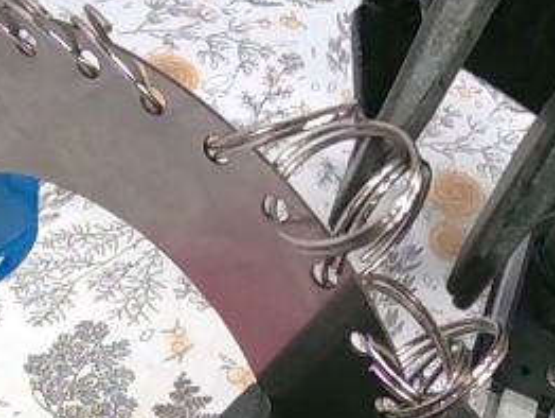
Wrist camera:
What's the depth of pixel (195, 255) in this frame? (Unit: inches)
5.0
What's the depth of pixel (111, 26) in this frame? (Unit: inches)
22.6
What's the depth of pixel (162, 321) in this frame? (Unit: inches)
17.7
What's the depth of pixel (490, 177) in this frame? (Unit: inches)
21.8
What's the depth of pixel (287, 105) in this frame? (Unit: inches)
22.1
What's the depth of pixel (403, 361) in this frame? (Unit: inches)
4.6
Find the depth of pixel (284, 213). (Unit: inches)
4.6
